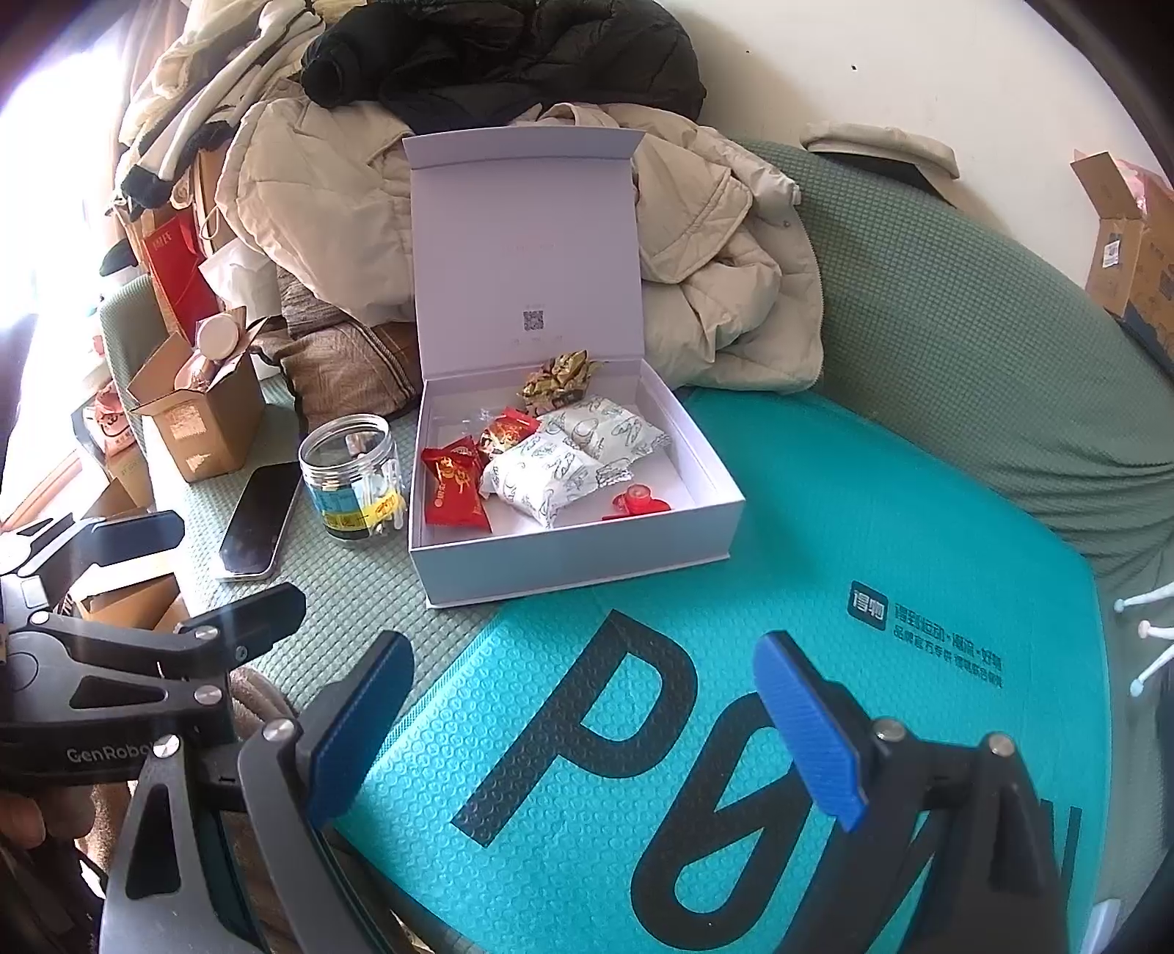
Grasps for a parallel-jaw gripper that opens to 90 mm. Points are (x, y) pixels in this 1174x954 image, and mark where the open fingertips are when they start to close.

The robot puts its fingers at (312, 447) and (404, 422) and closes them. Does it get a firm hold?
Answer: No

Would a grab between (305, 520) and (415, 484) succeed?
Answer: No

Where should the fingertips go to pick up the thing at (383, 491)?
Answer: [[302, 492], [403, 449]]

